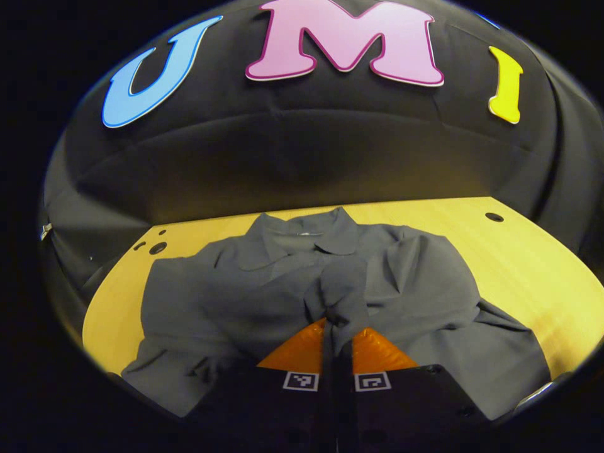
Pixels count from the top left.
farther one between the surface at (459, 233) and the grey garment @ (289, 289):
The surface at (459, 233)
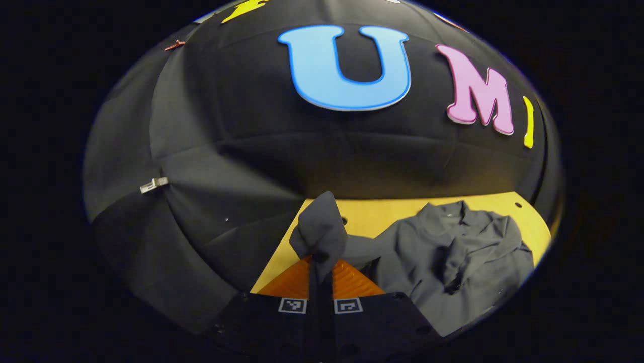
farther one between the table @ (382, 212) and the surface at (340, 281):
The table @ (382, 212)
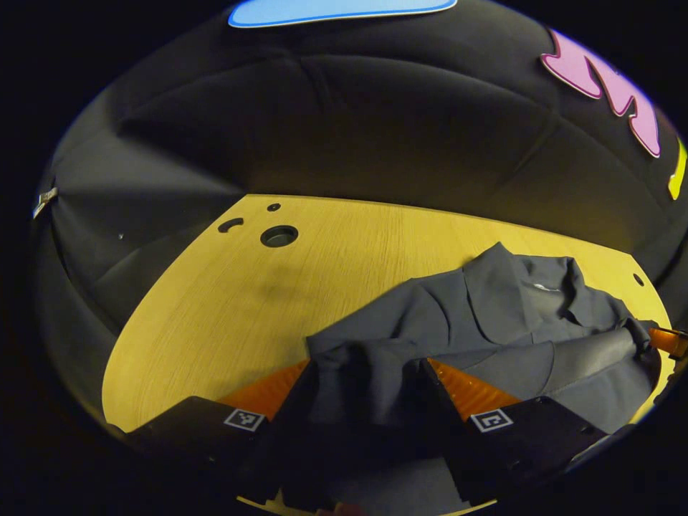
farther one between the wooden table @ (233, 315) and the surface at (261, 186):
The surface at (261, 186)
